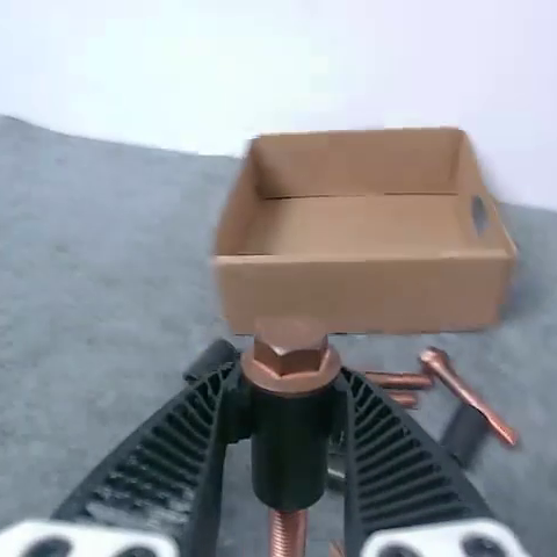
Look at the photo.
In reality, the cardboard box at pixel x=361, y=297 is 20 centimeters wide.
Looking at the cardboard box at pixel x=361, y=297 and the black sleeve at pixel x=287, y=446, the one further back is the cardboard box.
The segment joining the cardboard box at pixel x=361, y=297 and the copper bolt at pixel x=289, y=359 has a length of 22 centimeters.
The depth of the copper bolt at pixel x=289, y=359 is 11 centimeters.
